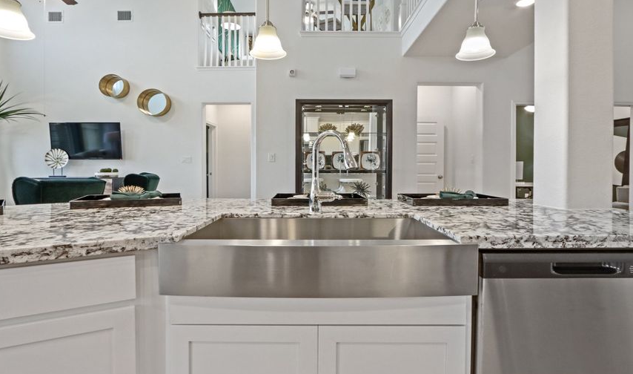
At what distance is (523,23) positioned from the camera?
10.1 feet

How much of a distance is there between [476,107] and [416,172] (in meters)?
1.20

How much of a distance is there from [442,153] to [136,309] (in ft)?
18.6

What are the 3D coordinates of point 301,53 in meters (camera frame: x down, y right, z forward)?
(-1.66, -0.19, 4.07)

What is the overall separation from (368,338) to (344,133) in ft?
11.2

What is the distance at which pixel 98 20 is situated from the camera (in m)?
5.59

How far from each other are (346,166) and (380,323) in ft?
2.39

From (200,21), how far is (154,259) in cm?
560

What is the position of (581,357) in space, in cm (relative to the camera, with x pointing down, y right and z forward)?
(48, 75, 94)

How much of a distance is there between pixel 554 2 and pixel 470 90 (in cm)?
398

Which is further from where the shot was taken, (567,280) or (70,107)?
(70,107)

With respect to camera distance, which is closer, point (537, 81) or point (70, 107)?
point (537, 81)

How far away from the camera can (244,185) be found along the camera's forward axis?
7.88 m

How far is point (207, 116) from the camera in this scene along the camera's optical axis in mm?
6498

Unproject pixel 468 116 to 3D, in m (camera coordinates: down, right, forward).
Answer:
(-1.11, 2.39, 5.12)

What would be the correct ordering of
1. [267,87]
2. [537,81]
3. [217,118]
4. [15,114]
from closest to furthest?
[537,81], [267,87], [15,114], [217,118]

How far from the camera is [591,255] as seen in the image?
37.0 inches

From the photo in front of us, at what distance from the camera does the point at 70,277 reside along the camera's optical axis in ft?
2.84

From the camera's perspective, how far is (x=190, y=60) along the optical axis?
555cm

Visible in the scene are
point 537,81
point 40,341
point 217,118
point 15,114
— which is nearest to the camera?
point 40,341

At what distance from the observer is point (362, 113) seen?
4.17 metres

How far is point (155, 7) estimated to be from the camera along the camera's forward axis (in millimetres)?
5563
